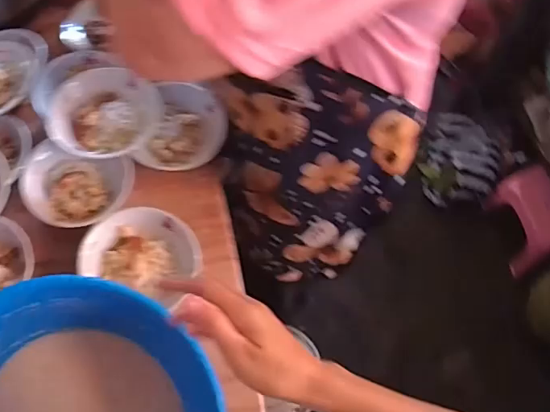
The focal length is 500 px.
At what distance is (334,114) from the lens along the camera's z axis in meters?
0.59

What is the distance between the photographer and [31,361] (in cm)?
63.7

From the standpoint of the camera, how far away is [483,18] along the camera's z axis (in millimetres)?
1546

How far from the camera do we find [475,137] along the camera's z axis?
175.1 centimetres

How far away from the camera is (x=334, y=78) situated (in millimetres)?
535

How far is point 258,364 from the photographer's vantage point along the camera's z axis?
35.9cm

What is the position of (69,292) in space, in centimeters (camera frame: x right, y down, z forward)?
(-23.3, 10.2, 52.9)

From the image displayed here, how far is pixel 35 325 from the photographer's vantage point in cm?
57.9

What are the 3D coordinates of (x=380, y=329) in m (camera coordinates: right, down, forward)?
(0.370, 0.404, 1.617)

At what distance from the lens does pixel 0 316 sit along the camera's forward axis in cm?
52.2

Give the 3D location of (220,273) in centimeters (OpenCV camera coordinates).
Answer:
(-7.9, 9.9, 72.5)

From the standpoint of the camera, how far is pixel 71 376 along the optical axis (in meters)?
0.60
